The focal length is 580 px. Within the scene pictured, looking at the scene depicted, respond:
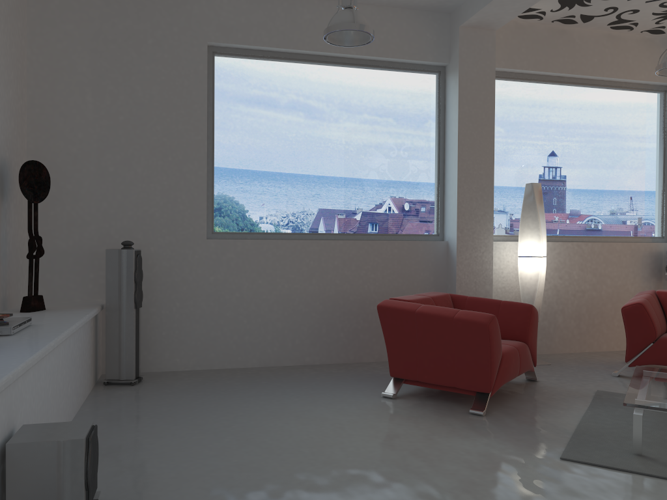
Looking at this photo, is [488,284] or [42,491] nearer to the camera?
[42,491]

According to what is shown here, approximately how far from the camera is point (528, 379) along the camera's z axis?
196 inches

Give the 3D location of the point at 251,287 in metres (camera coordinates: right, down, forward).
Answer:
(-0.77, 0.35, 5.40)

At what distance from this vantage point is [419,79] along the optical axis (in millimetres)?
5911

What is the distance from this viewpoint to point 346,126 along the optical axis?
18.8ft

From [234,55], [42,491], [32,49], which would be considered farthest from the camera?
[234,55]

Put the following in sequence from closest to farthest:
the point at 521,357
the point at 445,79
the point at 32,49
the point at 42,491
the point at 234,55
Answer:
the point at 42,491, the point at 521,357, the point at 32,49, the point at 234,55, the point at 445,79

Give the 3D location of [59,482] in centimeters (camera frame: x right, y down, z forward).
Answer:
(-112, 95, 235)

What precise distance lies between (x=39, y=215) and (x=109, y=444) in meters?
2.46

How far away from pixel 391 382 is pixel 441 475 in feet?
5.04

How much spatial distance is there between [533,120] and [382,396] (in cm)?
359

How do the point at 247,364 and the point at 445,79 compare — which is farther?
the point at 445,79

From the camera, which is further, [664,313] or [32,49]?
[664,313]

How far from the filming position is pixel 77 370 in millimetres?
3992

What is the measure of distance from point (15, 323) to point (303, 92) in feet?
11.1

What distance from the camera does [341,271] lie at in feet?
18.4

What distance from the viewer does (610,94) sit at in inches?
255

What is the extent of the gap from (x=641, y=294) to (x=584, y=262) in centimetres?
81

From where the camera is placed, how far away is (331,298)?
559 centimetres

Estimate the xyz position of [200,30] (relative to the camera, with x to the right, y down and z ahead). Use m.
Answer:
(-1.20, -2.00, 5.25)

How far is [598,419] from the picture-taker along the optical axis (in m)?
3.87

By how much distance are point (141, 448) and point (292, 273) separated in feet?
8.16

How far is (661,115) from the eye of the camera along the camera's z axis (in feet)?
21.8
